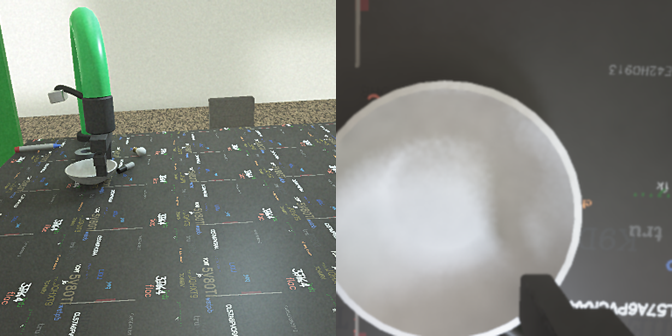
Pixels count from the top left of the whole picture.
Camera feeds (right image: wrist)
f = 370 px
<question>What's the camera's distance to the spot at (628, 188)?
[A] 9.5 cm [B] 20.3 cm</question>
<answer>[B]</answer>
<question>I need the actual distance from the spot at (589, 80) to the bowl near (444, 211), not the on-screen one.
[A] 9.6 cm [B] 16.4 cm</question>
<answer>[A]</answer>
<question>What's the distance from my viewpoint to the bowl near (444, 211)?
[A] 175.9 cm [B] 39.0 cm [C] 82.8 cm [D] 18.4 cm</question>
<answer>[D]</answer>
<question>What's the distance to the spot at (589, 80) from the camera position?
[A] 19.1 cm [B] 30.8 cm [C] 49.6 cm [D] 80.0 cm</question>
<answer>[A]</answer>
